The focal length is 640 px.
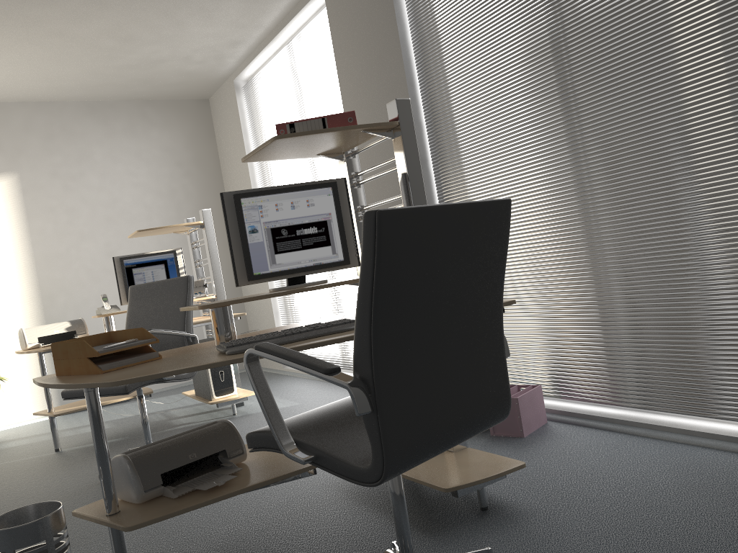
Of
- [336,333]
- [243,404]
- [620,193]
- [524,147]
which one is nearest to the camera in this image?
[336,333]

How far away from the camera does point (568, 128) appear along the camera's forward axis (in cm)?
298

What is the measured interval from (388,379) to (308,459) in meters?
0.32

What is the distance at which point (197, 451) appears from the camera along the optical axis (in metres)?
2.25

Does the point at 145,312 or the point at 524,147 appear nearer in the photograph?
the point at 524,147

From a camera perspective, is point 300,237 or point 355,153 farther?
point 355,153

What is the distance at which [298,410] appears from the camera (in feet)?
14.8

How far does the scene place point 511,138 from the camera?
10.8ft

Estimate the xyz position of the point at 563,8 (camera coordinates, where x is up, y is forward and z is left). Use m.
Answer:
(1.22, 2.90, -0.88)

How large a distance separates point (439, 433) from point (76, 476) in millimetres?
3005

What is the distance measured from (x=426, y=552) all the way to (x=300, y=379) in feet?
12.7

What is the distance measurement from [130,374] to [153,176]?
202 inches

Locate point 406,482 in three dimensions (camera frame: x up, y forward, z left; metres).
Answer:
(-0.87, 2.69, -0.16)

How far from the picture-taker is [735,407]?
8.20 feet

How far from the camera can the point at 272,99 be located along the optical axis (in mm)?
5701

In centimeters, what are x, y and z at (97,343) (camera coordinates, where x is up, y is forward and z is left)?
(-25, 235, 100)

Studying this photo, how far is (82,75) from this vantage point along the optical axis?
5628mm

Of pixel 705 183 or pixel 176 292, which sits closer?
pixel 705 183

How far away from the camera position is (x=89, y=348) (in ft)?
6.78

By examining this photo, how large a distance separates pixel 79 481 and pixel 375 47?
3.15 metres

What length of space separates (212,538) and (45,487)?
5.54 ft

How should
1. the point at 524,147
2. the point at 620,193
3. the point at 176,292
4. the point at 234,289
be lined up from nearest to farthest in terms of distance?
1. the point at 620,193
2. the point at 524,147
3. the point at 176,292
4. the point at 234,289

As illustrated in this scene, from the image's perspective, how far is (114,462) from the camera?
7.11 ft
